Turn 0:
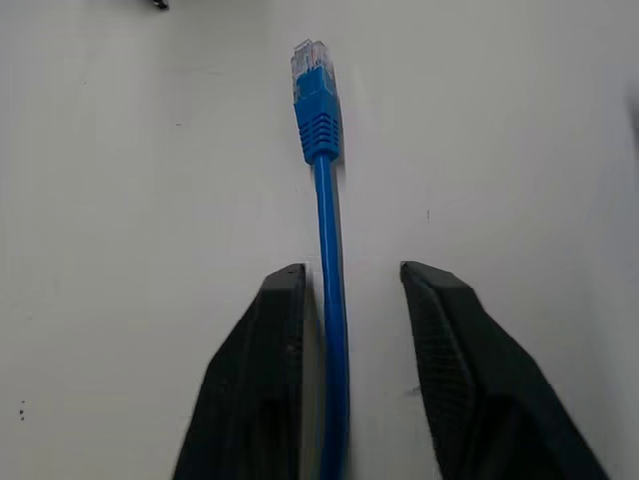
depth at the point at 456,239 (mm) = 111
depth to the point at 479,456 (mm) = 63
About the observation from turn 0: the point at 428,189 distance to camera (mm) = 117
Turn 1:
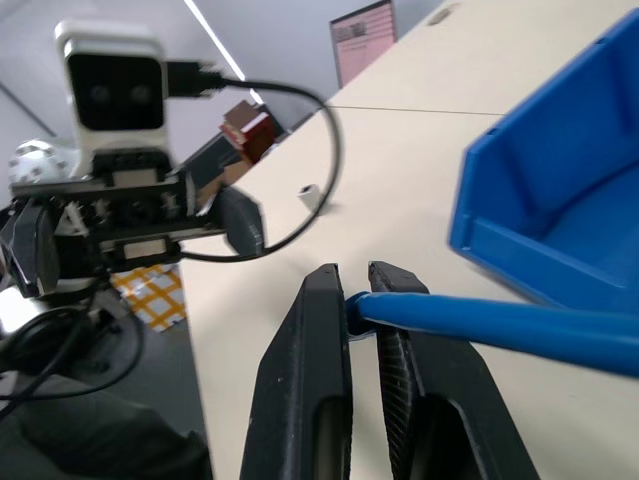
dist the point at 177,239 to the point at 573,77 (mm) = 240
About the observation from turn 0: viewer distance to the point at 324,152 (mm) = 115
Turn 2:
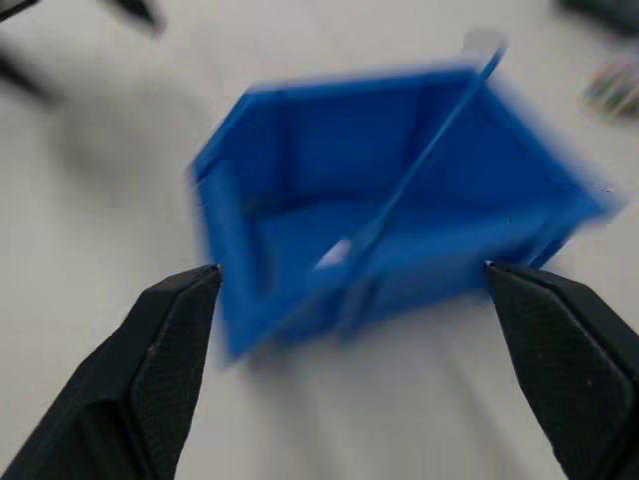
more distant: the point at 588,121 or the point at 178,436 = point at 588,121
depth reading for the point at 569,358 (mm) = 69
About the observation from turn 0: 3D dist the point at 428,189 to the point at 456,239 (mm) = 17
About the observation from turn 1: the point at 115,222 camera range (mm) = 189
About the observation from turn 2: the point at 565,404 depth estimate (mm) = 71
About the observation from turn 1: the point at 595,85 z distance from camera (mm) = 229
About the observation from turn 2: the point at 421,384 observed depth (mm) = 191
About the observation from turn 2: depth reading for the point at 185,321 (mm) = 76
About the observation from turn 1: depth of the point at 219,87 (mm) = 209
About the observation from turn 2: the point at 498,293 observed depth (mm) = 96
